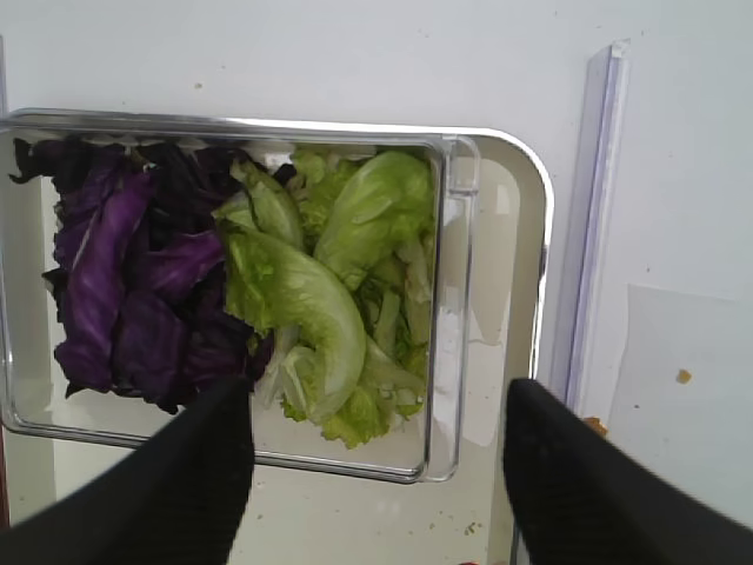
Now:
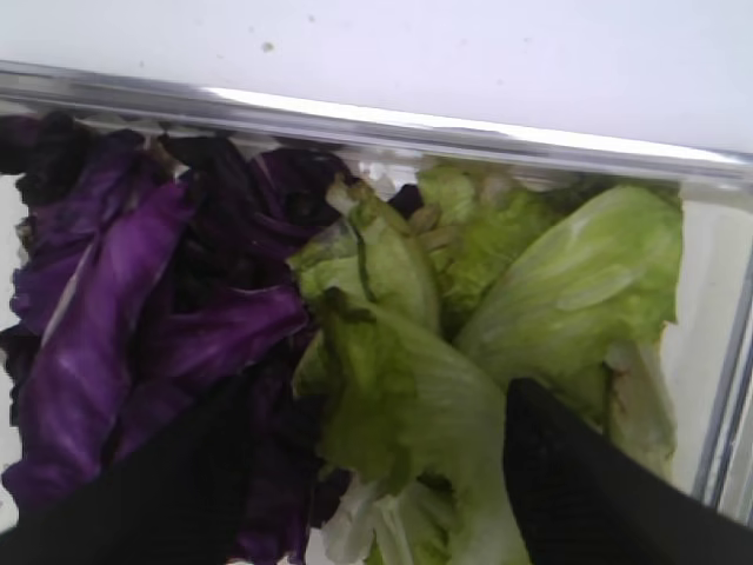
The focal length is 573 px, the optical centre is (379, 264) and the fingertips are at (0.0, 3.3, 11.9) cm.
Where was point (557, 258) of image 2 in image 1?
[353, 195]
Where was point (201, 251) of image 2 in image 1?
[164, 214]
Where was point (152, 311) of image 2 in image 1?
[135, 249]
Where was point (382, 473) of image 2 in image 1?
[266, 324]
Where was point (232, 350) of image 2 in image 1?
[187, 272]
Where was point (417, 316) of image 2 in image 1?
[288, 239]
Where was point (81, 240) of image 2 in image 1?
[91, 209]
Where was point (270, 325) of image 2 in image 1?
[208, 255]
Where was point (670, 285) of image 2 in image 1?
[422, 207]
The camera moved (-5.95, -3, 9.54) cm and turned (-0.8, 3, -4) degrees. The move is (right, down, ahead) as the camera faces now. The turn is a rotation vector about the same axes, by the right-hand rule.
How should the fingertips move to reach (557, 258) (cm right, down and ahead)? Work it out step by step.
Same point in image 1: (353, 195)
Lens distortion: small
Corrected for the turn = (353, 195) rotated by (0.8, -3, 4) degrees = (328, 184)
Disparity in x = 328 - 557 = -229 px
Pixels from centre = 328 - 379 = -51 px
Depth = (focal length * move right - pixels from centre * move ahead) / disparity = (573 * (-5.95) - (-51) * 9.54) / (-229) = (-3409.35 - (-486.54)) / (-229) = -2922.81 / (-229) = 12.8 cm
Right of the camera = (x - centre x) * depth / focal length = (557 - 379) * 12.8 / 573 = 4.0 cm
Down from the camera = (y - centre y) * depth / focal length = (258 - 264) * 12.8 / 573 = -0.1 cm
From the fingertips = (right, down, depth) - fingertips = (4.0, -0.1, 12.8) - (0.0, 3.3, 11.9) = (4.0, -3.4, 0.9) cm
Between the fingers? no
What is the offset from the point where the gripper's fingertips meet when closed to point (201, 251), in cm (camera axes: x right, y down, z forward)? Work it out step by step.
Same point in image 1: (164, 214)
Lens distortion: small
Corrected for the turn = (164, 214) rotated by (0.8, -3, 4) degrees = (133, 188)
Disparity in x = 133 - 201 = -68 px
Pixels from centre = 133 - 379 = -246 px
Depth = (focal length * move right - pixels from centre * move ahead) / disparity = (573 * (-5.95) - (-246) * 9.54) / (-68) = (-3409.35 - (-2346.84)) / (-68) = -1062.51 / (-68) = 15.6 cm
Right of the camera = (x - centre x) * depth / focal length = (201 - 379) * 15.6 / 573 = -4.8 cm
Down from the camera = (y - centre y) * depth / focal length = (251 - 264) * 15.6 / 573 = -0.4 cm
From the fingertips = (right, down, depth) - fingertips = (-4.8, -0.4, 15.6) - (0.0, 3.3, 11.9) = (-4.8, -3.7, 3.7) cm
Between the fingers? no
